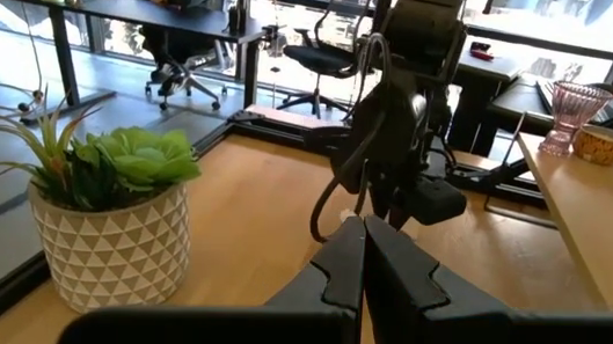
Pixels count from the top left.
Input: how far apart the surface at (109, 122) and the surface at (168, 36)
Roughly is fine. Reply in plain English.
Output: A string stretched from the surface at (109, 122) to the surface at (168, 36) would measure 75 centimetres.
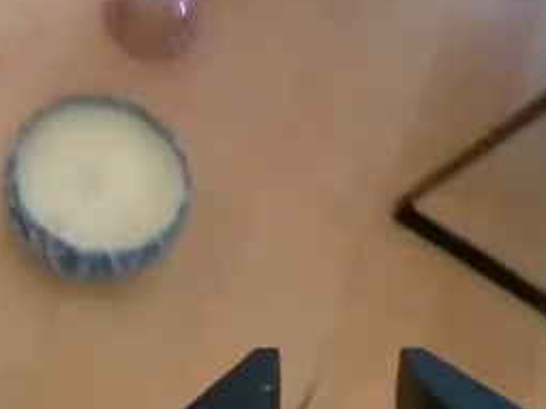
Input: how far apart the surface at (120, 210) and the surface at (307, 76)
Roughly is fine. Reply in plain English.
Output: A string stretched from the surface at (120, 210) to the surface at (307, 76) would measure 12 centimetres.
